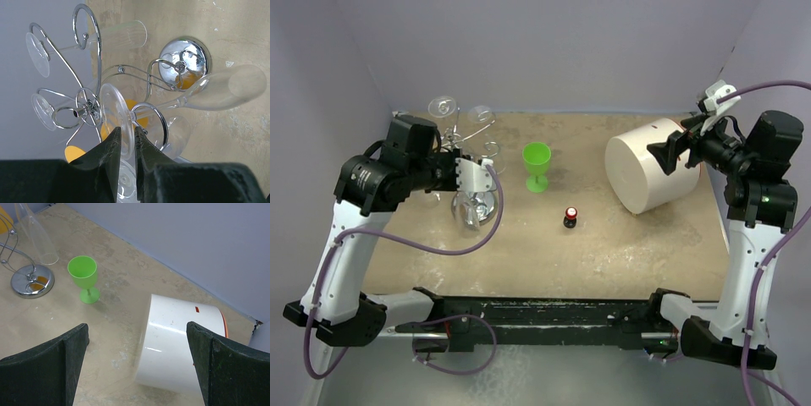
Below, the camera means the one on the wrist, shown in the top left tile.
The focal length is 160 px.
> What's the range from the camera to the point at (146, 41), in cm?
~50.1cm
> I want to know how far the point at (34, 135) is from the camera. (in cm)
~62.2cm
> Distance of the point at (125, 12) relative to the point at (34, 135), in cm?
~55.0cm
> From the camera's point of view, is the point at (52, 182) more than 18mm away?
yes
